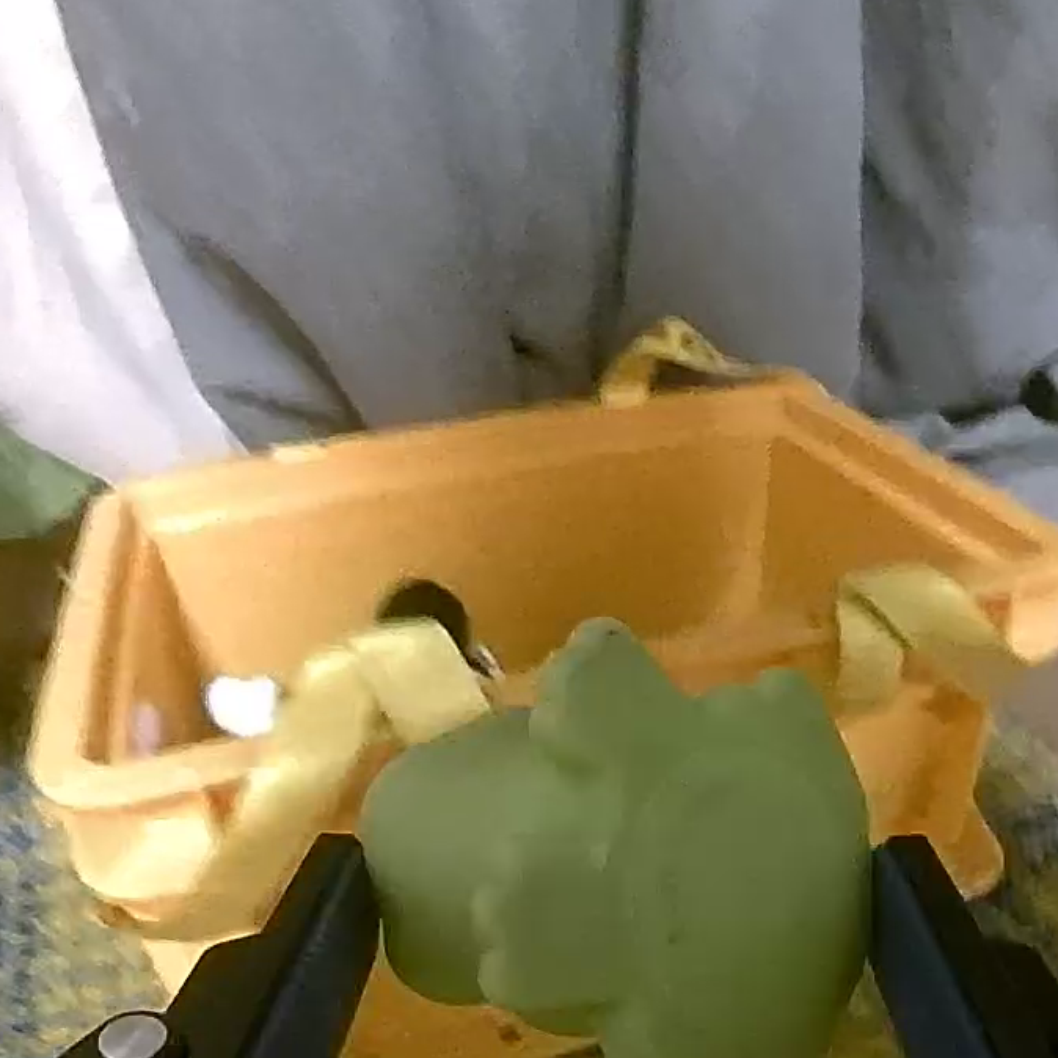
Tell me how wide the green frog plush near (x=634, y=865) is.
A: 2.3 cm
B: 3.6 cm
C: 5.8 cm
C: 5.8 cm
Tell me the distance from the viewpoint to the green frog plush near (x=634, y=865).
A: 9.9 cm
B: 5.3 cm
A: 9.9 cm
